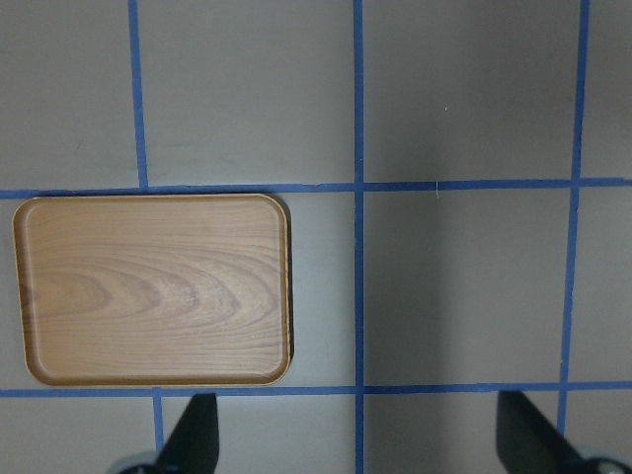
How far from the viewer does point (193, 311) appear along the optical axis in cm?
53.0

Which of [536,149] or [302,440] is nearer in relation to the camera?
[536,149]

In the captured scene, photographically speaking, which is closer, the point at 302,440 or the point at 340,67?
the point at 340,67

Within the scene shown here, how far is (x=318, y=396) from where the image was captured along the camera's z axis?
21.42 inches

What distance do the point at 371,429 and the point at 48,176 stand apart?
0.475 metres

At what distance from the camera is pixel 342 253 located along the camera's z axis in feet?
1.714

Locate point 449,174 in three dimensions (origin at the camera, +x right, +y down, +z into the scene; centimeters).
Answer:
(14.5, -6.9, 51.0)

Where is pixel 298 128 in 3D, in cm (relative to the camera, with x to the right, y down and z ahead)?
(-2.4, -11.9, 50.5)

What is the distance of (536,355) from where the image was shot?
53.6 centimetres

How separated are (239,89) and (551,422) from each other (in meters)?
0.533

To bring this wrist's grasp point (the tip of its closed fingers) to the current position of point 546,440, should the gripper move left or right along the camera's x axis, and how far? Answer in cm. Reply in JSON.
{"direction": "right", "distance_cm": 4.6}

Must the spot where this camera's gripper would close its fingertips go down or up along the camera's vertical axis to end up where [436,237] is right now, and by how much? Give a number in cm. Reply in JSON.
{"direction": "up", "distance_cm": 5.7}

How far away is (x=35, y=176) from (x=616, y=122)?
651 mm

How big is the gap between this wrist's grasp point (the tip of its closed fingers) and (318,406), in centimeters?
41.2

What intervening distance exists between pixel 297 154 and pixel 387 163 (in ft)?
0.330

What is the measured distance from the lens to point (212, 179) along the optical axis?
0.513 metres

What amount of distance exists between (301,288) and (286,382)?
0.379ft

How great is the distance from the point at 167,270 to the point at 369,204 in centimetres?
24.3

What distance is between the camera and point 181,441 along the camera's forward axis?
117mm

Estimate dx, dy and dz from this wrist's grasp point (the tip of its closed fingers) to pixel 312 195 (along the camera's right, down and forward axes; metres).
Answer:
(-0.021, -0.105, 0.354)

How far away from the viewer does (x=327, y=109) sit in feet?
1.649

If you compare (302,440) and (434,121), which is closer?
(434,121)

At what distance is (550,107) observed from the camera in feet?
1.641

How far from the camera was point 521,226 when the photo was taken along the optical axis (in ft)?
1.696

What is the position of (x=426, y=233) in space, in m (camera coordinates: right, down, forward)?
(0.120, -0.003, 0.519)
